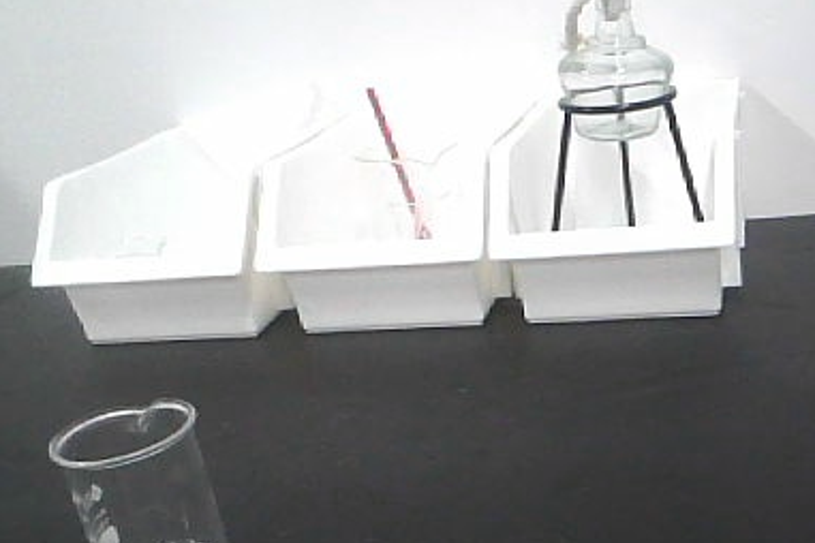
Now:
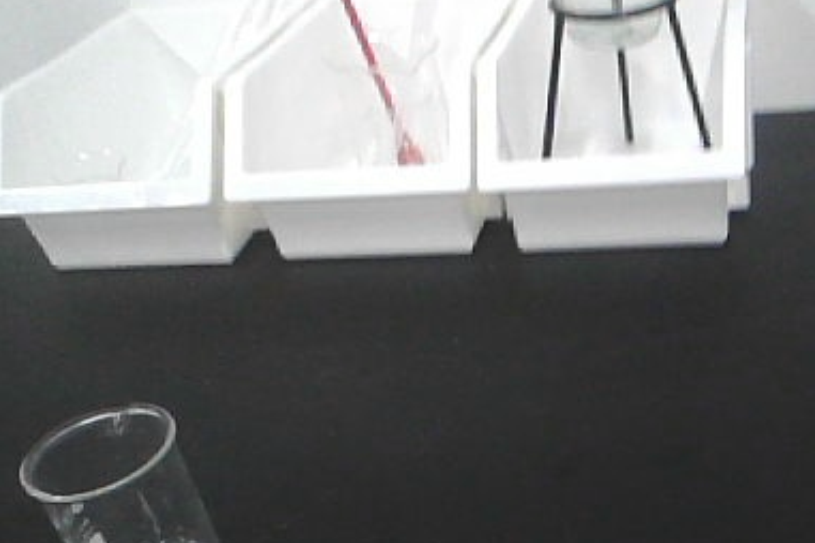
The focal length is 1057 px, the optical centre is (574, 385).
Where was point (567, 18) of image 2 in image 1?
[574, 113]
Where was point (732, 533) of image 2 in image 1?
[718, 533]
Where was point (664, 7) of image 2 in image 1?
[662, 103]
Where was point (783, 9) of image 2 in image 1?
[774, 125]
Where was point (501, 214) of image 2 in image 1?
[511, 293]
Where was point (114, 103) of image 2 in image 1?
[159, 200]
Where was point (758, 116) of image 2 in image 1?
[750, 217]
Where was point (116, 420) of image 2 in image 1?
[140, 416]
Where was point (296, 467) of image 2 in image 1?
[305, 487]
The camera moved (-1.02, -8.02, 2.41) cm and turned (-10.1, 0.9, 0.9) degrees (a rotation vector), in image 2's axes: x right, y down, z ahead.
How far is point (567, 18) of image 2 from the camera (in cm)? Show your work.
Same point in image 1: (574, 113)
Lens distortion: small
Without the rotation = (574, 113) rotated by (10.1, -0.9, -0.9) degrees = (551, -97)
Shift in y = -97 - 18 = -115 px
Pixels from centre = -97 - 385 = -482 px
Depth = (focal length * move down - pixels from centre * move ahead) / shift = (1057 * (-8.02) - (-482) * 2.41) / (-115) = (-8477.14 - (-1161.62)) / (-115) = -7315.52 / (-115) = 63.6 cm
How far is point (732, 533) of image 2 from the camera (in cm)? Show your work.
Same point in image 1: (718, 533)
Lens distortion: small
Without the rotation = (718, 533) rotated by (10.1, -0.9, -0.9) degrees = (701, 343)
Shift in y = 343 - 533 = -190 px
Pixels from centre = 343 - 385 = -42 px
Depth = (focal length * move down - pixels from centre * move ahead) / shift = (1057 * (-8.02) - (-42) * 2.41) / (-190) = (-8477.14 - (-101.22)) / (-190) = -8375.92 / (-190) = 44.1 cm
